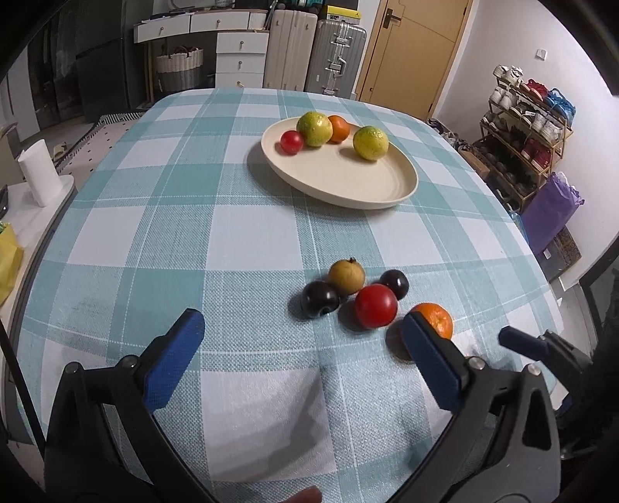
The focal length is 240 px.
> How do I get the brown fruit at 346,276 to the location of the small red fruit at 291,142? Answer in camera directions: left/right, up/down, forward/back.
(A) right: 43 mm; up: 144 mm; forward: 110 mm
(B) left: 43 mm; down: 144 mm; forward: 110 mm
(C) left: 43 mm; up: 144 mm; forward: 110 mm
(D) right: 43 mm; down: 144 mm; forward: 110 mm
C
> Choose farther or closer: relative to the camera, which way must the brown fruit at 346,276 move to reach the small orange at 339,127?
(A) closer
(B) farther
B
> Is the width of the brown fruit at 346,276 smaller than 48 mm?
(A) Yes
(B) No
A
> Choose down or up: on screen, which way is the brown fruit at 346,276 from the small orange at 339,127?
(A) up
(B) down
B
